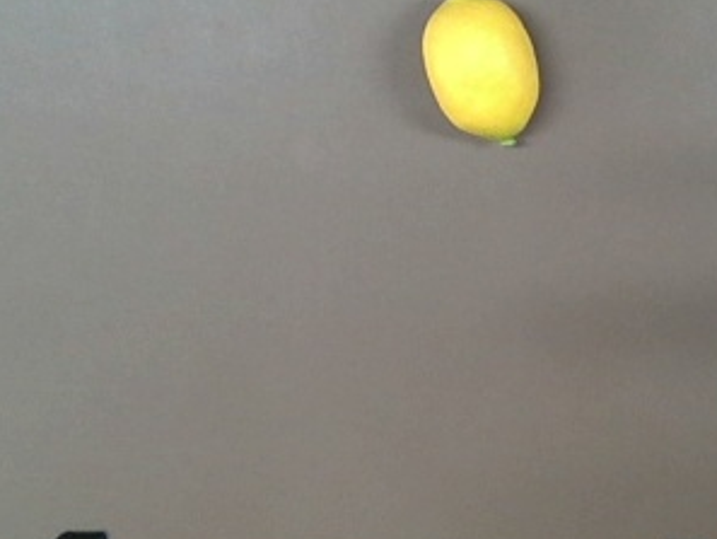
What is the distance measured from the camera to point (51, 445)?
65.6 cm

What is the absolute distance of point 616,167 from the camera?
57.1 cm

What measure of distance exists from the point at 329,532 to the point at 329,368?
11.7 cm

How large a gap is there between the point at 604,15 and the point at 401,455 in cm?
31.2

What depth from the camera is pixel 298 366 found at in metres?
0.623

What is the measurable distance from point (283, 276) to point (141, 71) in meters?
0.156

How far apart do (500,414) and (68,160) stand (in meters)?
0.322

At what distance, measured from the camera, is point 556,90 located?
1.854 feet

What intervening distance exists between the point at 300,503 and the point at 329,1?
331 millimetres

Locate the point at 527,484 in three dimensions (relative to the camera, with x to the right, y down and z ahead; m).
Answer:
(0.114, 0.143, 0.624)

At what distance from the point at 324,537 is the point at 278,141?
270 mm

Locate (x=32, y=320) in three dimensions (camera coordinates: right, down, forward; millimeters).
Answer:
(-212, 33, 637)

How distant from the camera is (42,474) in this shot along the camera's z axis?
662 mm

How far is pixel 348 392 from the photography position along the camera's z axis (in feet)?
2.045

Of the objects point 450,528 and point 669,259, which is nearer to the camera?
point 669,259

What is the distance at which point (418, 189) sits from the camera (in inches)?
23.17

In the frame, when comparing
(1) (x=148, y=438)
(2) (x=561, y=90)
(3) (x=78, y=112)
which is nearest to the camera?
(2) (x=561, y=90)

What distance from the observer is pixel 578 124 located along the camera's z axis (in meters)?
0.568

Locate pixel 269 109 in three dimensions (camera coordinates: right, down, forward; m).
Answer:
(-0.055, -0.100, 0.588)

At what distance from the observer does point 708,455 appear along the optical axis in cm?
60.5

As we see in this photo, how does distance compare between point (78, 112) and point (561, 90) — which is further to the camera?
point (78, 112)

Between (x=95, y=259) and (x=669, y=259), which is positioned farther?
(x=95, y=259)

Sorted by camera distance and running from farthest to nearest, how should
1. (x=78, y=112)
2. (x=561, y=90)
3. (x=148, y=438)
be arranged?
(x=148, y=438), (x=78, y=112), (x=561, y=90)
